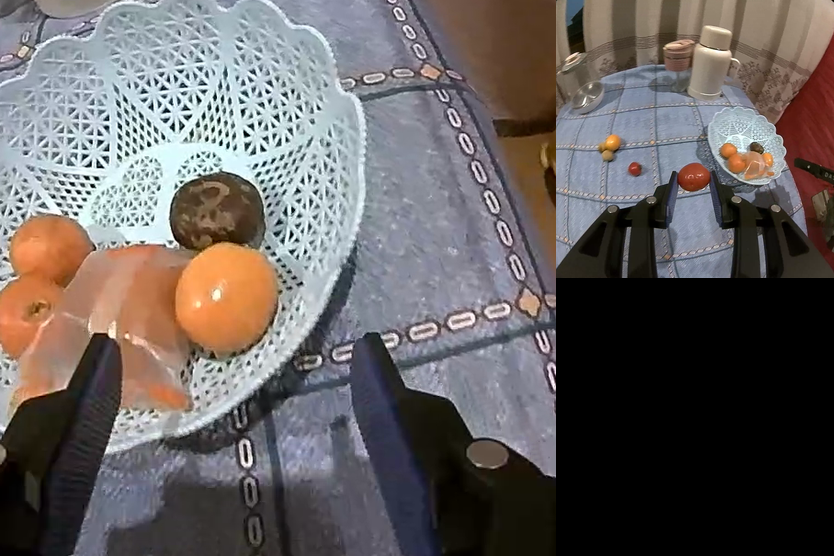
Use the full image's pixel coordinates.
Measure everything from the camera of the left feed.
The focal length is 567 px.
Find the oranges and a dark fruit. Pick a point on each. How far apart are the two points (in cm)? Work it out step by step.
Oranges: at (226, 299), depth ≈ 20.0 cm
Dark fruit: at (216, 211), depth ≈ 23.4 cm
Gap in the image plane ≈ 3.1 cm
Depth gap = 23.4 - 20.0 = 3.4 cm
Distance = √(gap in the image plane² + depth gap²) = √(3.1² + 3.4²) = 4.6 cm
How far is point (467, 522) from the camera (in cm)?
6.8
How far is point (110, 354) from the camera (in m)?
0.12
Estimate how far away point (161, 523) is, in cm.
20.6
